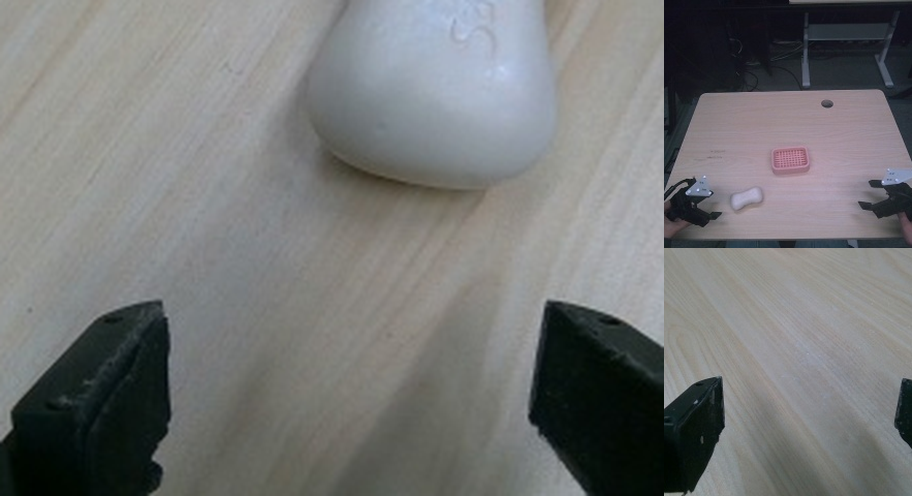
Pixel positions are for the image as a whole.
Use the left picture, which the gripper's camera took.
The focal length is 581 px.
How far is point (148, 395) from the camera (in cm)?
8.8
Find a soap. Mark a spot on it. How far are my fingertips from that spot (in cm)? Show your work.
Where the fingertips would meet: at (350, 342), depth ≈ 11.4 cm
Soap: at (435, 84), depth ≈ 11.0 cm
Forward = object depth - fingertip depth = 11.0 - 11.4 = -0.4 cm
Right of the fingertips ≈ 1.6 cm
Down from the fingertips ≈ -4.9 cm
Straight-line distance = √(forward² + right² + down²) = √((-0.4)² + 1.6² + (-4.9)²) = 5.2 cm
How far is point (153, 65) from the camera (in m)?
0.149
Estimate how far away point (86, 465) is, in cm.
6.7
